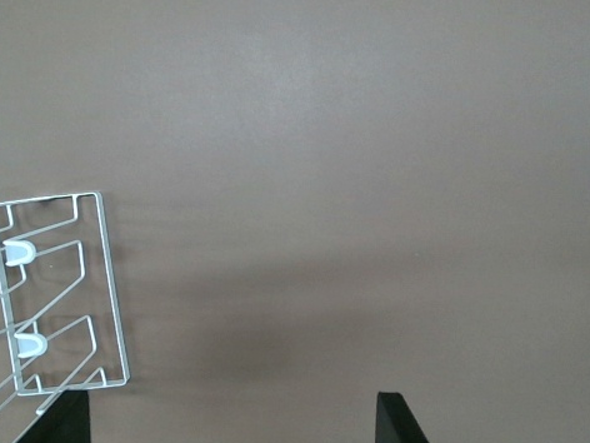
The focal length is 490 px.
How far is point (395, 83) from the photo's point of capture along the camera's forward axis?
0.531m

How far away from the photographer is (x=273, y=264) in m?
0.551

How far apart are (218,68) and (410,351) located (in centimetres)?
38.7

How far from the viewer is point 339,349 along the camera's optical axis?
56.6cm

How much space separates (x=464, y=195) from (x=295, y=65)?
235 millimetres

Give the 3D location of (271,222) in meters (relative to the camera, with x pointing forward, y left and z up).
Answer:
(0.545, 0.027, -0.001)

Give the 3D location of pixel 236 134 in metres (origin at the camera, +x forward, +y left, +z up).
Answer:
(0.532, 0.065, 0.096)

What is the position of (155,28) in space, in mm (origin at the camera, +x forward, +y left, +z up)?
(515, 152, 210)

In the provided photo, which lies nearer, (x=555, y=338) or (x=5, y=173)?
(x=5, y=173)

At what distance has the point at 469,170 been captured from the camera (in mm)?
545

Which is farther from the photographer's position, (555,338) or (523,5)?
(555,338)

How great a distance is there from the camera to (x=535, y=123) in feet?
1.775

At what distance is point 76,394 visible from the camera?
0.476 ft

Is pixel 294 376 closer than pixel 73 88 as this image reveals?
No

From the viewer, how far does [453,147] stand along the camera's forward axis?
54.1cm

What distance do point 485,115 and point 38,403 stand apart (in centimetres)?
61.4

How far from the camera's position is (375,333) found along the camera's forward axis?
565 mm

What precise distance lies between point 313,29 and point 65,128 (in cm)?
29.4

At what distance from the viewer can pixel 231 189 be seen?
21.23 inches

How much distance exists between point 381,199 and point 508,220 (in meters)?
0.144

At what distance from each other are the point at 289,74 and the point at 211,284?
9.85 inches
